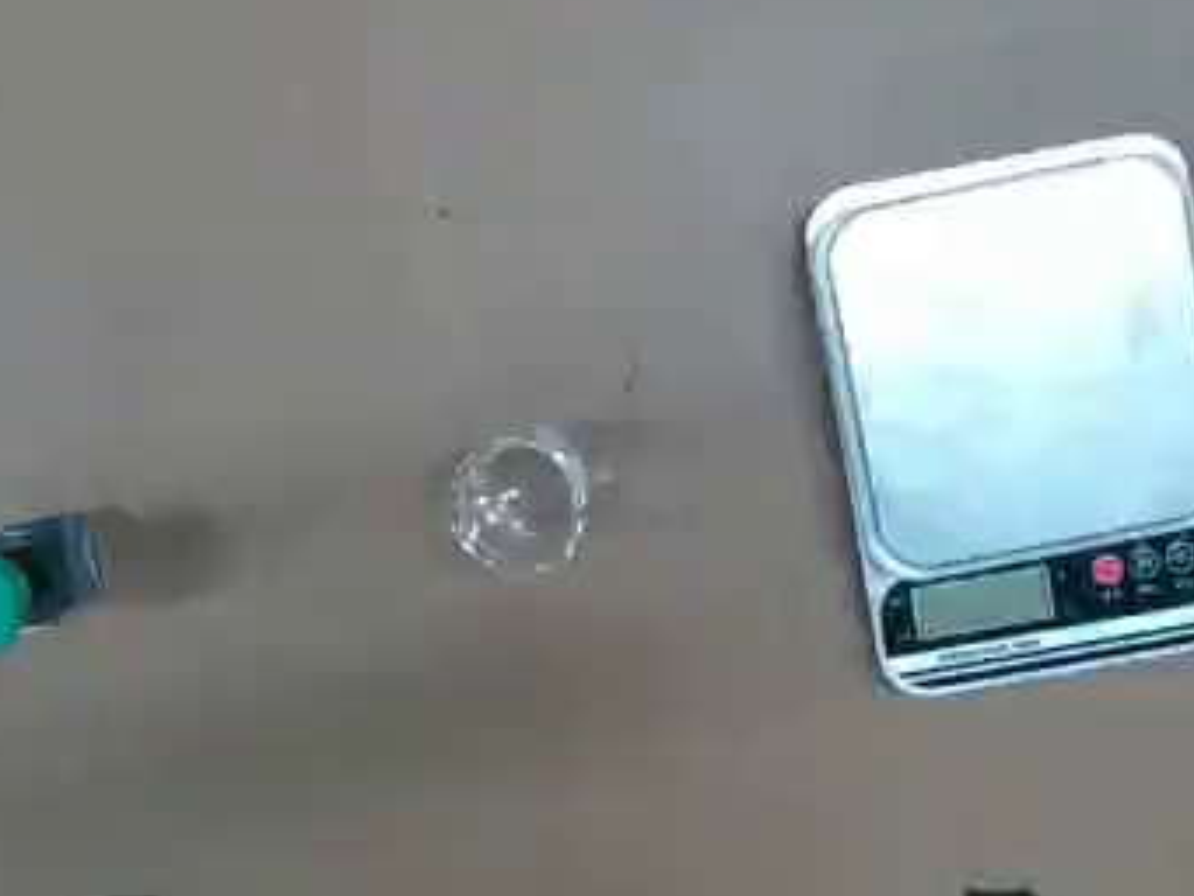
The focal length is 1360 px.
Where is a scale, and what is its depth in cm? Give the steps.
Position in the image: (1017, 323)
Opposite edges: (988, 162), (1076, 669)
Span in pixels = sqrt((1076 - 988)^2 + (669 - 162)^2) = 515 px
Real span ≈ 20.3 cm
Distance = focal length * real span / span in pixels = 1360 * 20.3 / 515 = 53.6 cm
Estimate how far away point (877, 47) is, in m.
0.528
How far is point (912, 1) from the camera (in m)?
0.526
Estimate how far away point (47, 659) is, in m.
0.566
